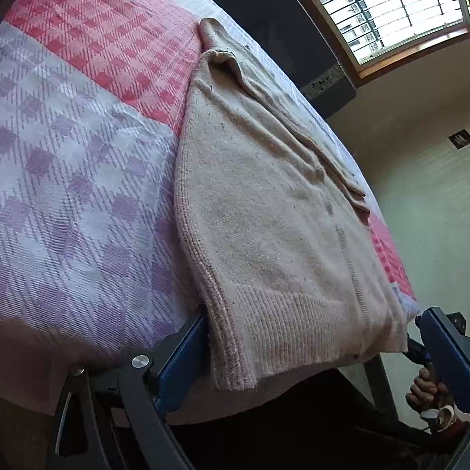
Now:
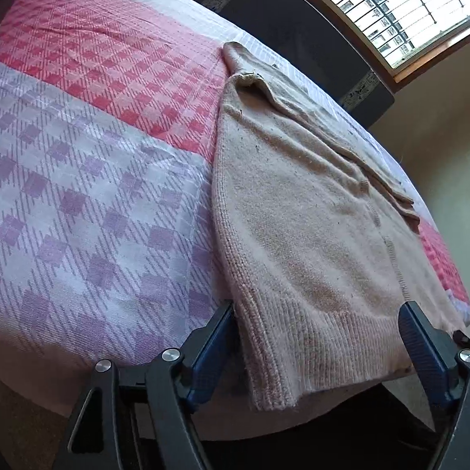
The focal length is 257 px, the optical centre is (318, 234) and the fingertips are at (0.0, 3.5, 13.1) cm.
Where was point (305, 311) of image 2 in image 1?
[261, 291]
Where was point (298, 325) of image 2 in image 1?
[254, 305]
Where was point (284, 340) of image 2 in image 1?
[242, 319]
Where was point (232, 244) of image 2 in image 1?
[191, 220]
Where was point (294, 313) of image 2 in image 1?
[250, 293]
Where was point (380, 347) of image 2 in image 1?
[332, 331]
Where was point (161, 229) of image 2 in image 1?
[125, 198]
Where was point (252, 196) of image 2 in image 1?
[215, 172]
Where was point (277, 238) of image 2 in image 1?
[236, 216]
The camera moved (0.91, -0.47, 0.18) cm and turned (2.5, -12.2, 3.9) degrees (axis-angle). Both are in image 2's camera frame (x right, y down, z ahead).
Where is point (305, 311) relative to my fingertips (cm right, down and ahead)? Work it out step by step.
Match in image 1: (261, 291)
Lens distortion: small
Corrected for the turn = (261, 291) rotated by (-2.5, 12.2, -3.9) degrees = (321, 303)
Parallax in x = 321 − 305 = 16 px
Pixels from centre = 321 − 318 = 3 px
Depth = (focal length × move right − pixels from centre × move ahead) ÷ parallax = (257 × 0.91 − 3 × 0.18) ÷ 16 = (233.87 − 0.54) ÷ 16 = 233.33 ÷ 16 = 14.6 cm
Right of the camera = (x − centre x) × depth ÷ focal length = (305 − 318) × 14.6 ÷ 257 = -0.7 cm
Down from the camera = (y − centre y) × depth ÷ focal length = (311 − 234) × 14.6 ÷ 257 = 4.4 cm
From the fingertips = (right, down, depth) − fingertips = (-0.7, 4.4, 14.6) − (0.0, 3.5, 13.1) = (-0.7, 0.9, 1.5) cm
Between the fingers? maybe
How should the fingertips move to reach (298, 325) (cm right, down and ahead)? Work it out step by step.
Match in image 1: (254, 305)
Lens distortion: too large to triangulate
Estimated depth ≈ 13.7 cm
Right of the camera ≈ -1.1 cm
Down from the camera ≈ 5.0 cm
From the fingertips = (right, down, depth) − fingertips = (-1.1, 5.0, 13.7) − (0.0, 3.5, 13.1) = (-1.1, 1.5, 0.6) cm
Between the fingers? maybe
